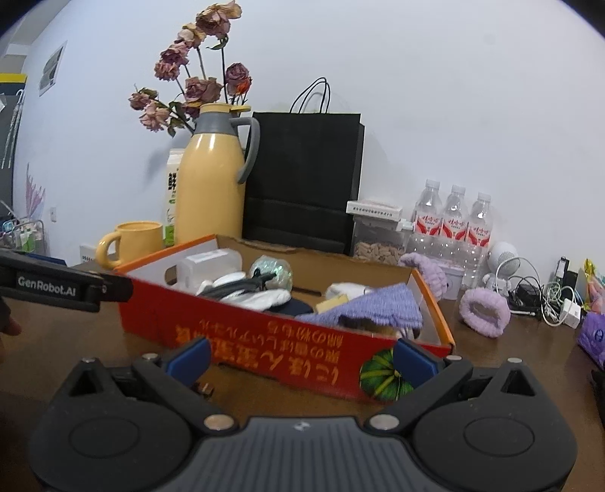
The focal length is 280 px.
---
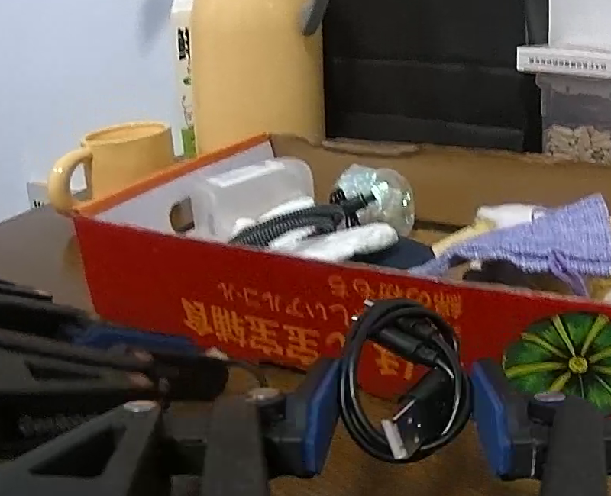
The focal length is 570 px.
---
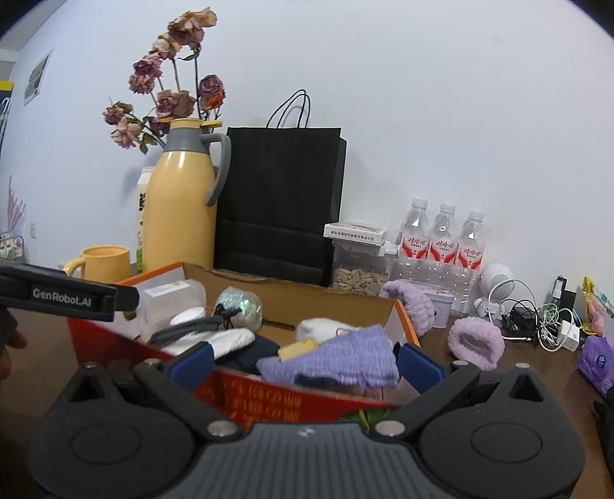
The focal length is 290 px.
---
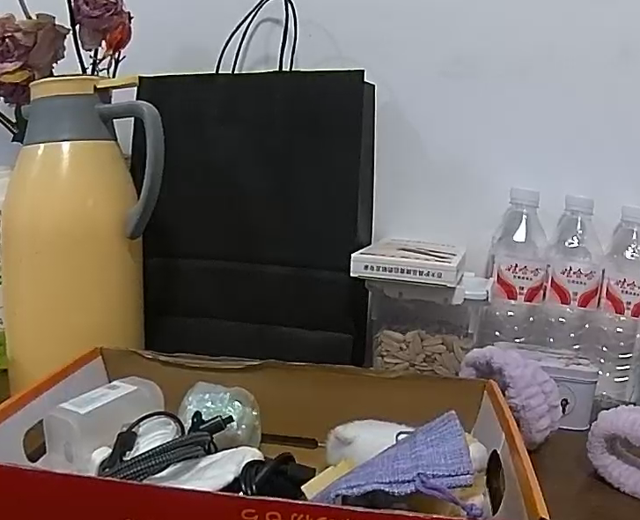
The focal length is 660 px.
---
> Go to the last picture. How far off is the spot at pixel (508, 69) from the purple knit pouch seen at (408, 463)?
53.5 centimeters
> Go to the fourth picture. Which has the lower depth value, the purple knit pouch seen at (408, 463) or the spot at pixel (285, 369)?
The purple knit pouch seen at (408, 463)
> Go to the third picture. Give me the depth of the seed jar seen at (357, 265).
50.3 centimeters
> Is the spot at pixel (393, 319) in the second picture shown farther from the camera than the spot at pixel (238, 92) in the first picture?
No
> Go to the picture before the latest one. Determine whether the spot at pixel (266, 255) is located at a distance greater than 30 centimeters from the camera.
Yes
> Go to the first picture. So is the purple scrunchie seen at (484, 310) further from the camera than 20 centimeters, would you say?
Yes
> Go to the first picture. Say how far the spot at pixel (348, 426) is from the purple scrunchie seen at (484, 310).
41.2 centimeters
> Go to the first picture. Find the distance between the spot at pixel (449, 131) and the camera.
52.4 centimeters
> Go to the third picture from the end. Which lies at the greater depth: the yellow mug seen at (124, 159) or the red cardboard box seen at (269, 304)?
The yellow mug
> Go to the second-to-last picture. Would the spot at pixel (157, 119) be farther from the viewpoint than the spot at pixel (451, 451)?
Yes
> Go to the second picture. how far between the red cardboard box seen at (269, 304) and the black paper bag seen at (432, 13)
41.7 centimeters
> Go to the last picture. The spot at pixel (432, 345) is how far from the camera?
62.4 centimeters
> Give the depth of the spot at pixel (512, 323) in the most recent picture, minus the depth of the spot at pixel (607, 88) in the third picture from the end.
24.3 centimeters
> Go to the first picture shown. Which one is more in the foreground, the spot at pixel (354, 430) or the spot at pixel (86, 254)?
The spot at pixel (354, 430)
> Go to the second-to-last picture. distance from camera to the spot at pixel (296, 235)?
53.1 centimeters
